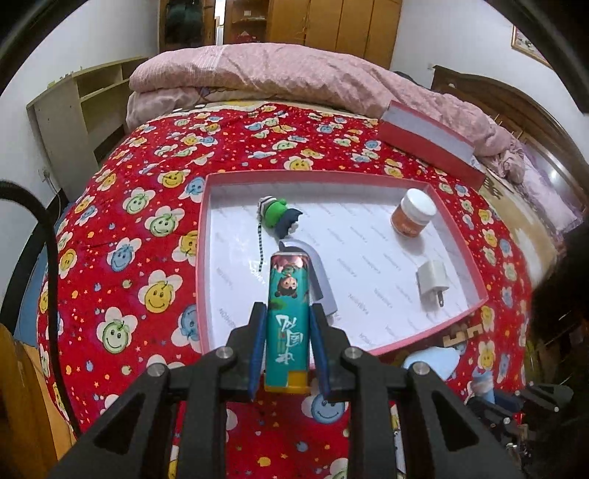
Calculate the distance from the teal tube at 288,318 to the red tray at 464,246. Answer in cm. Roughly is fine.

about 24 cm

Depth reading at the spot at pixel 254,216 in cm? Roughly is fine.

about 22 cm

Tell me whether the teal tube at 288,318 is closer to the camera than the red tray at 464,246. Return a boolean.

true

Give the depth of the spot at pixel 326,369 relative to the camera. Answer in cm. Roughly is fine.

about 8 cm

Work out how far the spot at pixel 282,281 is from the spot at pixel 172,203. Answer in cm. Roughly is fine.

about 16 cm

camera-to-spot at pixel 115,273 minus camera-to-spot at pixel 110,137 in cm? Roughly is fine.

about -116 cm

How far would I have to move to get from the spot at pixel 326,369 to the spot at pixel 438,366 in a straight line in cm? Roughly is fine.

about 15 cm

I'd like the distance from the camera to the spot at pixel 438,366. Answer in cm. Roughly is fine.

about 14 cm

